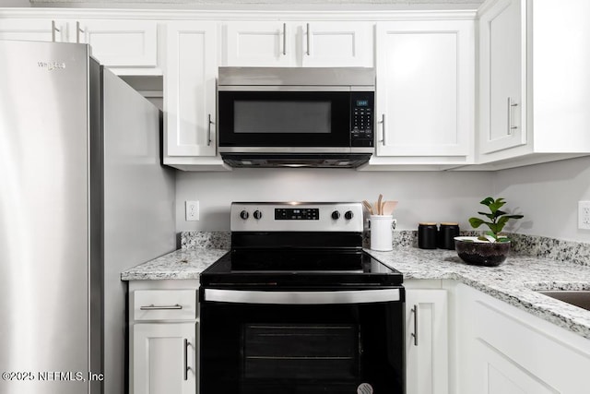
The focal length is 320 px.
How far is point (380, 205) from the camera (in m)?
1.797
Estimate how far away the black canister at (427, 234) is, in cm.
184.5
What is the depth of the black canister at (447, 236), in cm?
184.3
